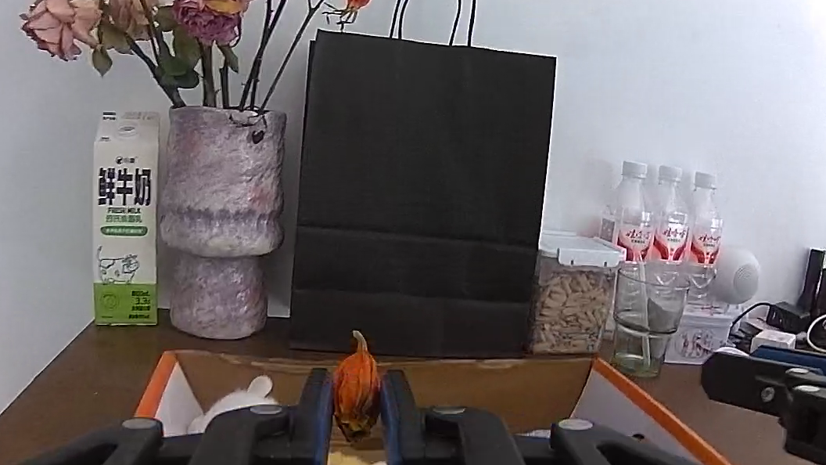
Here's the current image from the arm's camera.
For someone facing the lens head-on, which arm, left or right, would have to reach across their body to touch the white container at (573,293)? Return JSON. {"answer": "right"}
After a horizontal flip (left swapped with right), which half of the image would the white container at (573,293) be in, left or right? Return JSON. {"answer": "left"}
